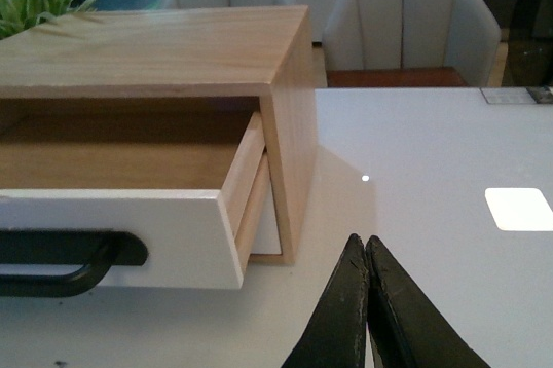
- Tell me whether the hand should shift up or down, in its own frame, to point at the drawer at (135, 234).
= down
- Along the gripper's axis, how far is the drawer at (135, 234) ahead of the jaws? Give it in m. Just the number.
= 0.115
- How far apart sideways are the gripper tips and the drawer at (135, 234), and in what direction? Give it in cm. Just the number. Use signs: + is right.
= -12.7
